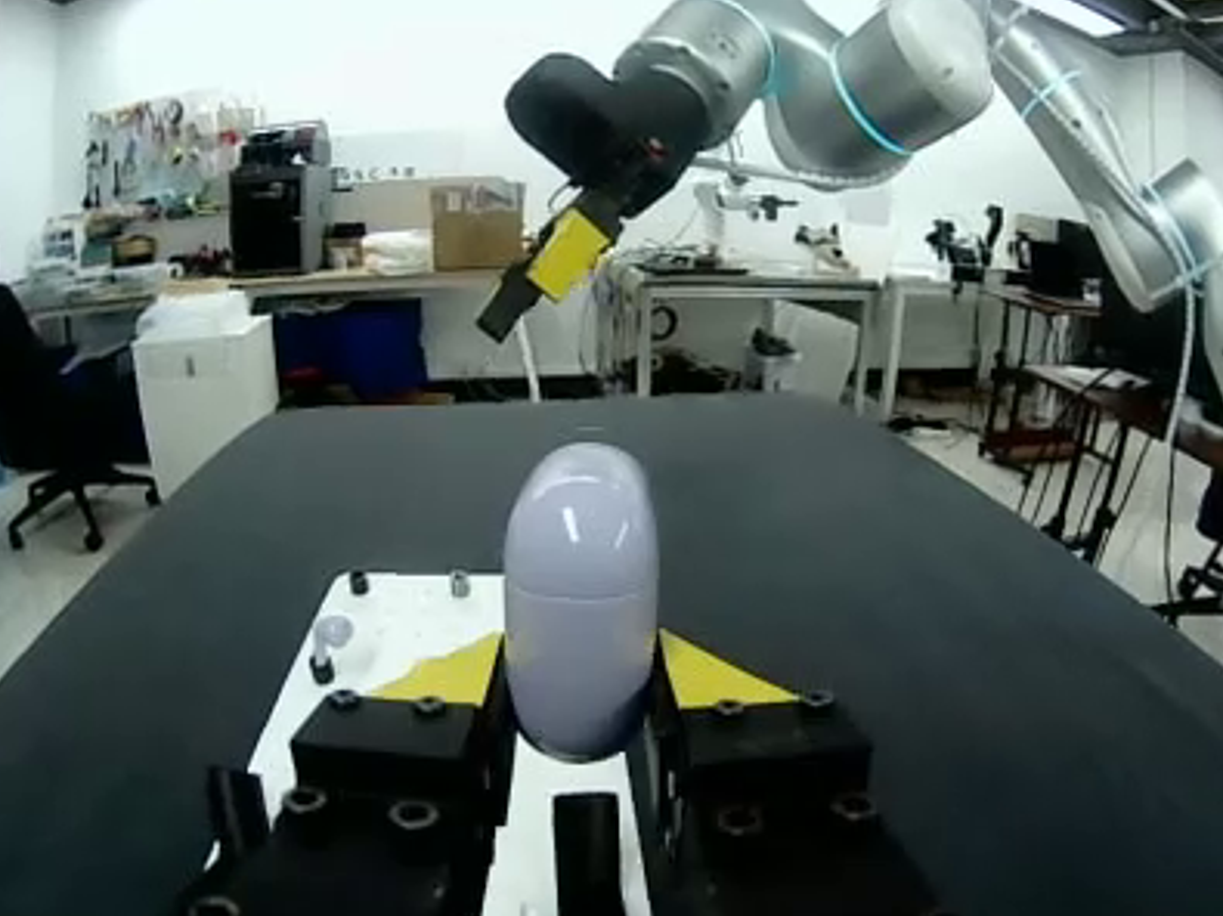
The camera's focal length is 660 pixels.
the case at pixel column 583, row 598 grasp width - 1 in
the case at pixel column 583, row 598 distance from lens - 4 in
